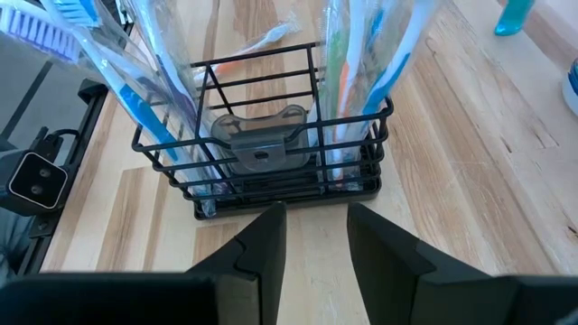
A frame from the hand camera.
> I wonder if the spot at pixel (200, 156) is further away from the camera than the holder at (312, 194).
No
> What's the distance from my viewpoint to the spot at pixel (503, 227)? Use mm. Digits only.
210
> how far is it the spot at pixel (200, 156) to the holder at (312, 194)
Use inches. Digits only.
3.7
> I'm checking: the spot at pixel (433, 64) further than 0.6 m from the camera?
No
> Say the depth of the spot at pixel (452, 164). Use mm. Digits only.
243
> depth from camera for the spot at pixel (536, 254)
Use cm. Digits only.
19.8
